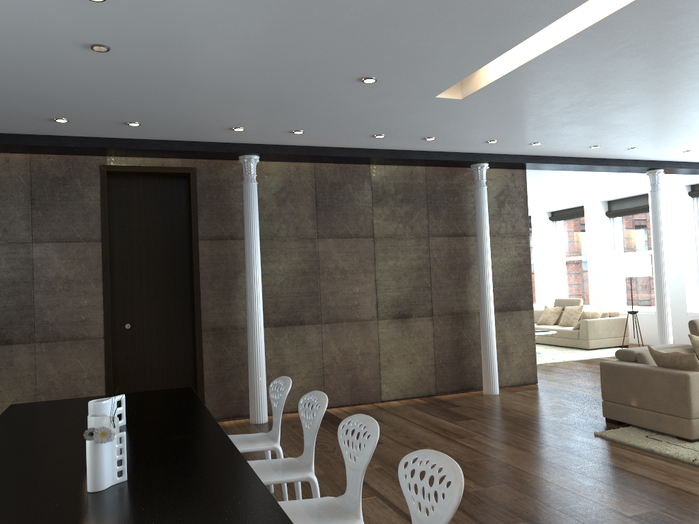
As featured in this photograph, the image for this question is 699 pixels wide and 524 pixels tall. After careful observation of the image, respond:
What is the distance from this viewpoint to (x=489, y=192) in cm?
800

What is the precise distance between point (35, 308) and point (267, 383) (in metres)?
2.51

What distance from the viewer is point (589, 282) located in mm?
13248

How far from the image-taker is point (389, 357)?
739 centimetres

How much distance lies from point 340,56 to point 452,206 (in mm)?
3997

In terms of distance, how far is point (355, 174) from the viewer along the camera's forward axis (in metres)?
7.35

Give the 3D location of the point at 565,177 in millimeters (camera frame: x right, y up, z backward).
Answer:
(3447, 1345, -9659)

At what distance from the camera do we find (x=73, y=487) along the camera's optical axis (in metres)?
2.27

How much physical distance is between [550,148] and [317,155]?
2891 mm

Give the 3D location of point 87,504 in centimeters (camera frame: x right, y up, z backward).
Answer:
(-90, -83, -208)

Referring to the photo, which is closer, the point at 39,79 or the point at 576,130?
the point at 39,79

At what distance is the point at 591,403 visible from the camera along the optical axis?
22.2ft

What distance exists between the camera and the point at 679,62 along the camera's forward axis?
452 cm

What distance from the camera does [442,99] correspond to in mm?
5206

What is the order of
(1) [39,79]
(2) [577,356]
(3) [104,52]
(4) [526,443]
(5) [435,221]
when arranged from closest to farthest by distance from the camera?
(3) [104,52]
(1) [39,79]
(4) [526,443]
(5) [435,221]
(2) [577,356]

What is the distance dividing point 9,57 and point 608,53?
403cm

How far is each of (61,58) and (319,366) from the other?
14.1 ft

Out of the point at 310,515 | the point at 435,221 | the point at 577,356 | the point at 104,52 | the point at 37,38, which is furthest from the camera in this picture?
the point at 577,356

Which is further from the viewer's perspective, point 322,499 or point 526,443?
point 526,443

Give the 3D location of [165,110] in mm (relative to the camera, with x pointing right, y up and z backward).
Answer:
(-1567, 1294, -5157)

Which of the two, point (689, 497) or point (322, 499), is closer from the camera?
point (322, 499)

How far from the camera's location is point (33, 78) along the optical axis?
427cm

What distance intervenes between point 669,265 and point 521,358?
199 inches
